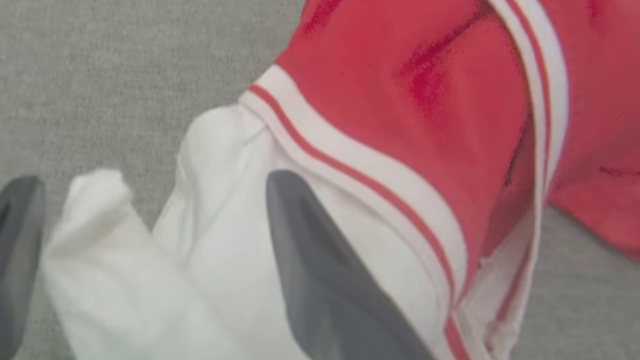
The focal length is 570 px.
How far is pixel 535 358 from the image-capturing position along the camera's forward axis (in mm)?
191

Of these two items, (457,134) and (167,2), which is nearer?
(457,134)

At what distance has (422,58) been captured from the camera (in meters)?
0.186

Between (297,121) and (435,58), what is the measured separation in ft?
0.162

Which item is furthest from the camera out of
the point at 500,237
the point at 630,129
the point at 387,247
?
the point at 630,129

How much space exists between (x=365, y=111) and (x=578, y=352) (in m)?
0.101

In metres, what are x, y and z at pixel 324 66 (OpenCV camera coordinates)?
(0.001, -0.036, 0.182)

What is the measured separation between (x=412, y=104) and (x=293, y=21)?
0.356ft

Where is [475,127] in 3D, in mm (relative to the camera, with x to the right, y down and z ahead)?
(42, -15, 172)

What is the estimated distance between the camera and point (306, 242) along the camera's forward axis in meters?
0.088

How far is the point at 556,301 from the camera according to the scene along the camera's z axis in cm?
20.5

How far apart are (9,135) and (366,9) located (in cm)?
13.0

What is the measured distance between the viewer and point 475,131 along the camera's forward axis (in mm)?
171

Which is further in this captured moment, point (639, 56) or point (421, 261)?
point (639, 56)

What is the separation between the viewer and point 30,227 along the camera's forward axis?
0.086 m

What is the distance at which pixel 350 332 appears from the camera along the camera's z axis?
0.076m

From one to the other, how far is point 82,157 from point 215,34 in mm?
88

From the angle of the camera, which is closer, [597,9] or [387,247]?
[387,247]

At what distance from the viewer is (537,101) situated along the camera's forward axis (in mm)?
184

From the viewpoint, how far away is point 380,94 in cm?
17.4

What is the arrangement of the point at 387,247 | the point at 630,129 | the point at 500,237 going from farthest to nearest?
the point at 630,129 → the point at 500,237 → the point at 387,247

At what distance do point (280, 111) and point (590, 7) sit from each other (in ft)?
0.381

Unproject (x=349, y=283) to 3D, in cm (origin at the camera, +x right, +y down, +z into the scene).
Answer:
(0.4, 1.4, 8.1)
